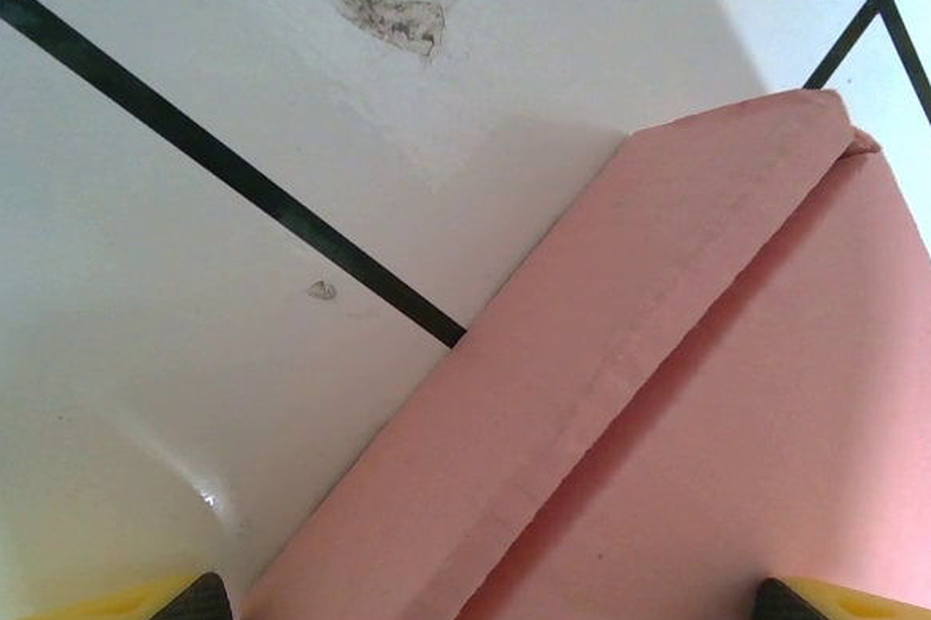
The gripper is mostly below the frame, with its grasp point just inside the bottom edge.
end-effector offset to the pink paper box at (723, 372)	2.8 cm right, then 3.8 cm up, then 0.1 cm forward
